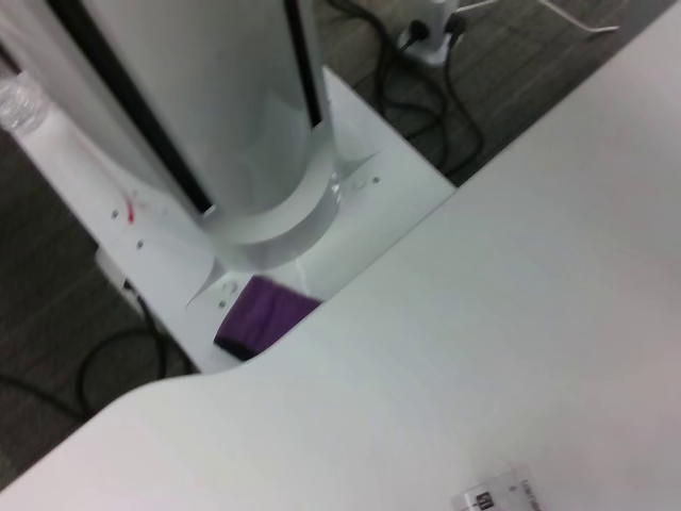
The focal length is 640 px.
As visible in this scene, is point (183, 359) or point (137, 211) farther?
point (183, 359)

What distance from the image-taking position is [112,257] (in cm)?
84.9

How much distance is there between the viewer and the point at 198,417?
0.842 ft

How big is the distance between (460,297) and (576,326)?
4.7 cm

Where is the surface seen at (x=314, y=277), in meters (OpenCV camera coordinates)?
(-0.042, 0.026, 0.819)

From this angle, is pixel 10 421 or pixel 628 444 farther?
pixel 10 421

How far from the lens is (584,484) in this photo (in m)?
0.24

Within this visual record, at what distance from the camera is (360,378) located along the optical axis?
0.844 feet

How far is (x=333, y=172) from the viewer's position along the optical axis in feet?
2.54

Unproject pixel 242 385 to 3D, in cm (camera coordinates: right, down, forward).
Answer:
(-4.2, 5.2, 26.0)

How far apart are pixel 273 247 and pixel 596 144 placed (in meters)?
0.53

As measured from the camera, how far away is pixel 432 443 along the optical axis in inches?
9.72

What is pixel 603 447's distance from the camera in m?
0.24

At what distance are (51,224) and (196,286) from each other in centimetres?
52.6

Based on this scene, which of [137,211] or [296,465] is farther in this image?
[137,211]

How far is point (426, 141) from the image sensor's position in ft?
3.80

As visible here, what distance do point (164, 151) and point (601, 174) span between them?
0.38 metres
